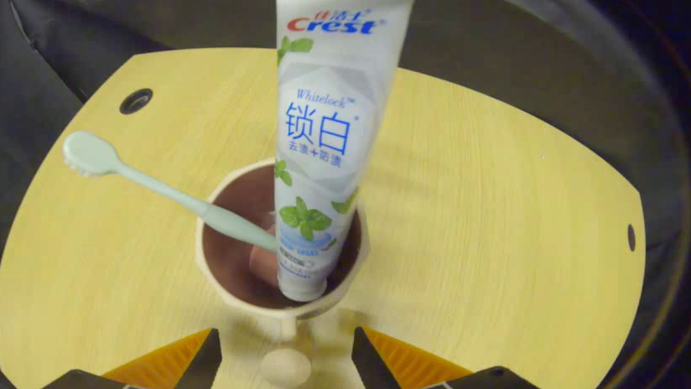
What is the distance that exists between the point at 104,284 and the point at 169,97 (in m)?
0.275

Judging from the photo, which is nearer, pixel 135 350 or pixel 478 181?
pixel 135 350

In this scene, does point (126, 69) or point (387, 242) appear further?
point (126, 69)

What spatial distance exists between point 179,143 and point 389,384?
0.979 feet

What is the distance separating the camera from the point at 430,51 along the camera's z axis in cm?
29.4

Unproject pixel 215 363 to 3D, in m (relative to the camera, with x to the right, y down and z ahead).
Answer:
(-0.064, 0.103, 0.103)

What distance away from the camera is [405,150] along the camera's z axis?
0.884 ft

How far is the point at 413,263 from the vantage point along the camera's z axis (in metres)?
0.220

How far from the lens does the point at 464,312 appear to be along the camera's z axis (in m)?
0.207

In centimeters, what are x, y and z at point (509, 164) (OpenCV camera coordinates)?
(20.6, -4.5, 28.6)

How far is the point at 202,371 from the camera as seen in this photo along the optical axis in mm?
83

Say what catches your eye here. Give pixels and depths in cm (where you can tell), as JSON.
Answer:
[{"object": "pale green toothbrush", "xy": [148, 184]}, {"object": "white toothpaste tube", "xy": [333, 116], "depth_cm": 8.4}, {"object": "tan cup", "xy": [283, 302]}, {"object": "tabletop", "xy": [501, 242], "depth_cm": 24.0}]

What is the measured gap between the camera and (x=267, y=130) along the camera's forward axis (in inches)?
10.34

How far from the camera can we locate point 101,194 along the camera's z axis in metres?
0.208

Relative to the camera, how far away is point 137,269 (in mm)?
182

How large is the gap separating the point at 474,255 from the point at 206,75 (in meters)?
0.402

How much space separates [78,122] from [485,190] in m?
0.577

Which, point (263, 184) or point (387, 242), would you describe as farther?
point (387, 242)
